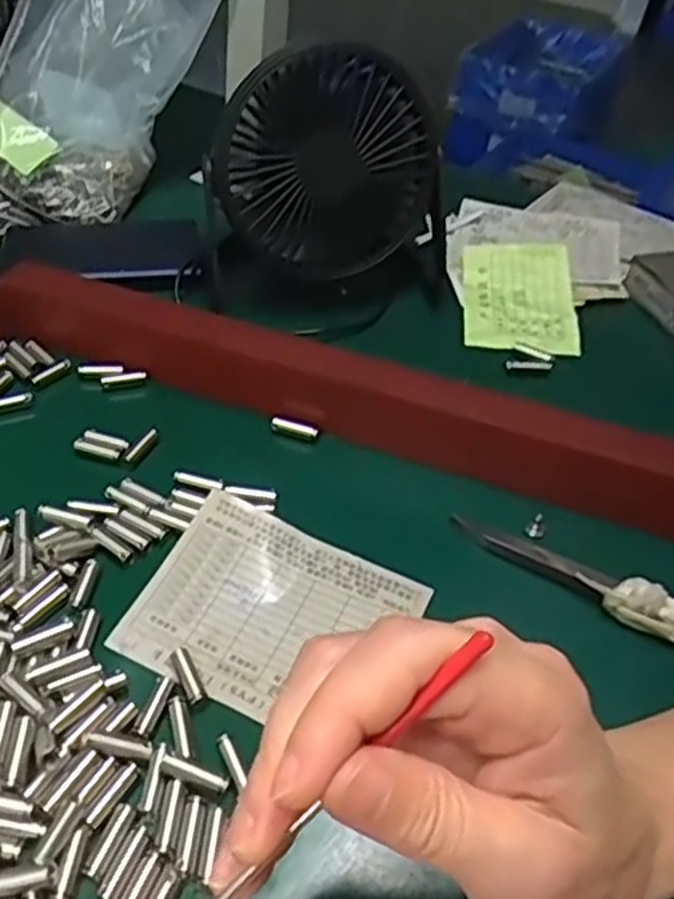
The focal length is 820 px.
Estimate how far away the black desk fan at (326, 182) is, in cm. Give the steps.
Opposite edges: (326, 42), (326, 284)
Actual size: about 14.6 cm
Size in pixels = 284 - 42 = 242 px
Depth = focal length * actual size / size in pixels = 820 * 14.6 / 242 = 49.5 cm
